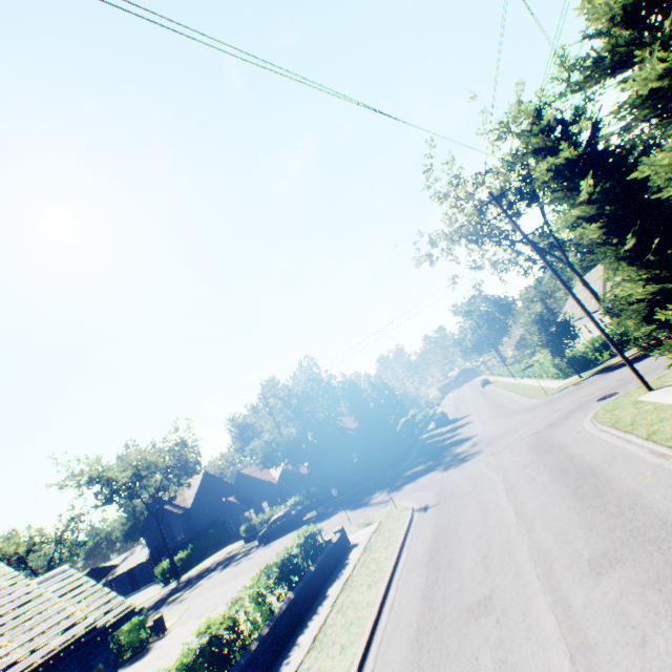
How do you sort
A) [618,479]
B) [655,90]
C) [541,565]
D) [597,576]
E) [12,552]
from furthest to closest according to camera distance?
[12,552] > [618,479] > [655,90] > [541,565] > [597,576]

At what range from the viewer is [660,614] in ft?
16.8

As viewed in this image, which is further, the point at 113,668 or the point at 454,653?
the point at 113,668

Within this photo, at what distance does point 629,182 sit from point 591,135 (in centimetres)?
262

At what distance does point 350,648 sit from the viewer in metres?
8.30

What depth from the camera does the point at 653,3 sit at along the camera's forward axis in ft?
26.5

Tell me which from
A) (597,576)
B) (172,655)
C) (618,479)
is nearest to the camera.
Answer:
(597,576)

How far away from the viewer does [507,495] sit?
1225 centimetres

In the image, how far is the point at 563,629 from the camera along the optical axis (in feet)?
18.9

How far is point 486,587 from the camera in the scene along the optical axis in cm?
791

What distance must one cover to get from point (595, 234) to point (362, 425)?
26529mm

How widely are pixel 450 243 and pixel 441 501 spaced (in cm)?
2578

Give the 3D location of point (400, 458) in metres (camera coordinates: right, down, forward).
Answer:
(6.10, 11.56, 31.77)

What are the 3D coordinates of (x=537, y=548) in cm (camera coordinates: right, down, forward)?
(497, 525, 830)

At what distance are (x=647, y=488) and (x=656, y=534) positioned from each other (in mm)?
2038

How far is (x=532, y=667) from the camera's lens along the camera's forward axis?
540cm

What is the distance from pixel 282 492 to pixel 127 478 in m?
19.3

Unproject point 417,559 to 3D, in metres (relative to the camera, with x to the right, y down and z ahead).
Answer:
(2.73, 7.48, 11.26)

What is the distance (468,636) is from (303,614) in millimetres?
7050

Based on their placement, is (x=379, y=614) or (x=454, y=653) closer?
(x=454, y=653)

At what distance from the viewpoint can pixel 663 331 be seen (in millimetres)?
13484

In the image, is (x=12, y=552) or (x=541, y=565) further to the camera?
(x=12, y=552)

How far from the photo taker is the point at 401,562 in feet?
38.3
